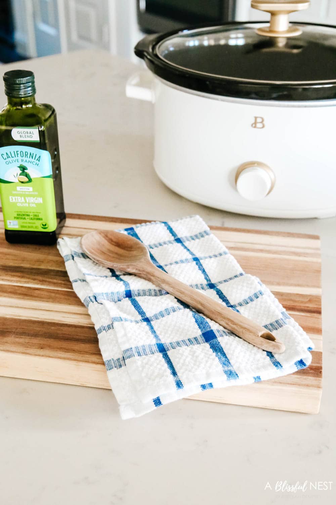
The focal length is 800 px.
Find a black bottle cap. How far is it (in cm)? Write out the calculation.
Pixel: (19, 83)
Opposite edges: (3, 80), (35, 87)
Apparent span = sqrt((35 - 3)**2 + (87 - 80)**2) = 33 px
True span ~ 3.9 cm
Depth = focal length * true span / apparent span = 800 * 3.9 / 33 = 94.5 cm
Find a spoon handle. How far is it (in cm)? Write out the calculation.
Pixel: (213, 310)
Opposite edges: (139, 268), (283, 350)
Apparent span = sqrt((283 - 139)**2 + (350 - 268)**2) = 166 px
True span ~ 19.1 cm
Depth = focal length * true span / apparent span = 800 * 19.1 / 166 = 92.0 cm
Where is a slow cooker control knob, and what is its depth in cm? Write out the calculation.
Pixel: (254, 180)
Opposite edges: (237, 187), (273, 173)
Apparent span = sqrt((273 - 237)**2 + (187 - 173)**2) = 39 px
True span ~ 5.4 cm
Depth = focal length * true span / apparent span = 800 * 5.4 / 39 = 110.8 cm
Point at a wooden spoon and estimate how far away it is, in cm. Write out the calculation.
Pixel: (145, 269)
Opposite edges: (86, 233), (283, 350)
Apparent span = sqrt((283 - 86)**2 + (350 - 233)**2) = 229 px
True span ~ 28.4 cm
Depth = focal length * true span / apparent span = 800 * 28.4 / 229 = 99.2 cm
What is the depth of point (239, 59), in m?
1.133
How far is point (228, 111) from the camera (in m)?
1.077
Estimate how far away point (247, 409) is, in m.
0.892
